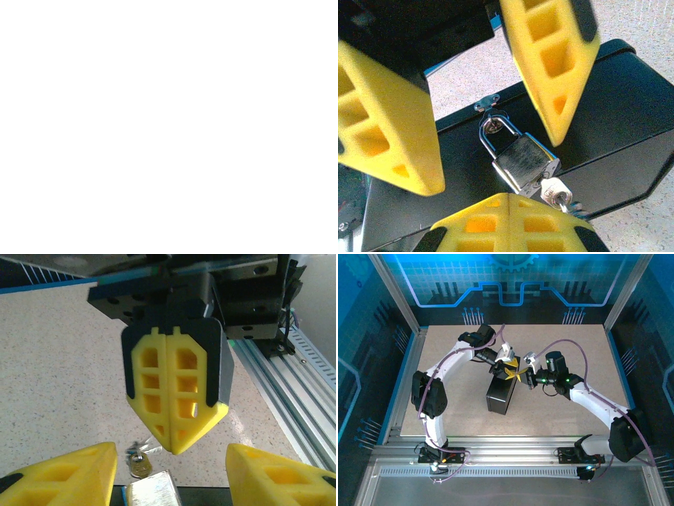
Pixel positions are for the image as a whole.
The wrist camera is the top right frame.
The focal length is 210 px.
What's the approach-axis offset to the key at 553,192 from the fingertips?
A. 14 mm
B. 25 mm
A.
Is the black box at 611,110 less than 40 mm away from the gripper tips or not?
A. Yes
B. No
B.
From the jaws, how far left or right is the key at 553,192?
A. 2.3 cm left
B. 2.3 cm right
B.
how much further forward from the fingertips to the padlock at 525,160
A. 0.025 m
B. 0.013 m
A.
